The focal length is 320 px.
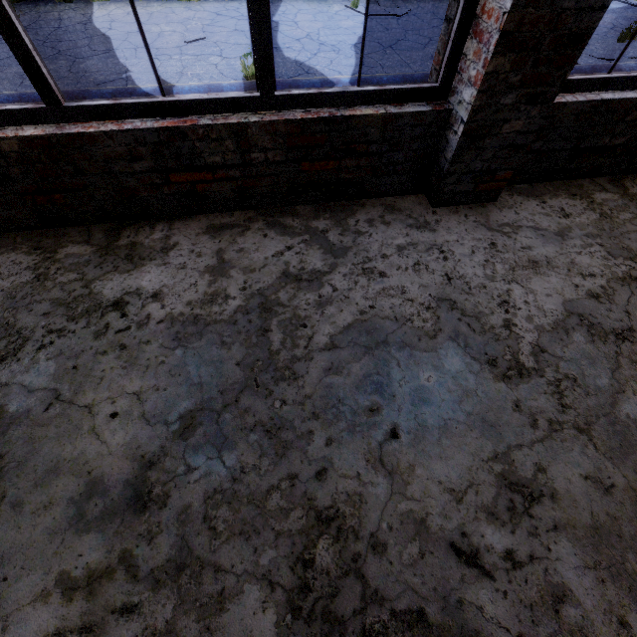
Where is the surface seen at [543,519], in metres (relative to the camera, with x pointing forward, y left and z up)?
(1.53, -1.08, -0.96)

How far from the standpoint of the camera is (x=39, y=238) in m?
2.45

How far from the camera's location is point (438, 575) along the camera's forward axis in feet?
4.60

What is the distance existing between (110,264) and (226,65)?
7.13 meters

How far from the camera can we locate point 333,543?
1.46 meters

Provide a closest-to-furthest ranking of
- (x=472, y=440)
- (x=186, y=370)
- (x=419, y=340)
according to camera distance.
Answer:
(x=472, y=440), (x=186, y=370), (x=419, y=340)

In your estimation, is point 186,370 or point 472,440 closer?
point 472,440

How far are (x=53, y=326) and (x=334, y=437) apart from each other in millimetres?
1903

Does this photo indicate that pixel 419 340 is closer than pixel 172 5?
Yes

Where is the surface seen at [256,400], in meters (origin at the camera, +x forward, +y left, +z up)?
(1.81, 0.35, -0.47)

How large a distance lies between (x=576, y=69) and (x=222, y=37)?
7.90 metres

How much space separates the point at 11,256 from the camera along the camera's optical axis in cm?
235

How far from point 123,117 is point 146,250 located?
86 cm

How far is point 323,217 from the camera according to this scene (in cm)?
266

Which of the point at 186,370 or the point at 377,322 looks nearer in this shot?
the point at 186,370

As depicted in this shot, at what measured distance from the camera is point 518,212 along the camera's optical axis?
108 inches

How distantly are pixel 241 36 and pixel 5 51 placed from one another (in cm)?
533

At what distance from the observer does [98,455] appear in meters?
1.63

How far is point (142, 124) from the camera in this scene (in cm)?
205

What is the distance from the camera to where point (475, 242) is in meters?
2.54

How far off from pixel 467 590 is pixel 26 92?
5789 millimetres

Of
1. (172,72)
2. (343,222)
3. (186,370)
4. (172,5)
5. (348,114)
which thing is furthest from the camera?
(172,5)

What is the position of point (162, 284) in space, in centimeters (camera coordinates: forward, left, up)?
(224, 109, 24)
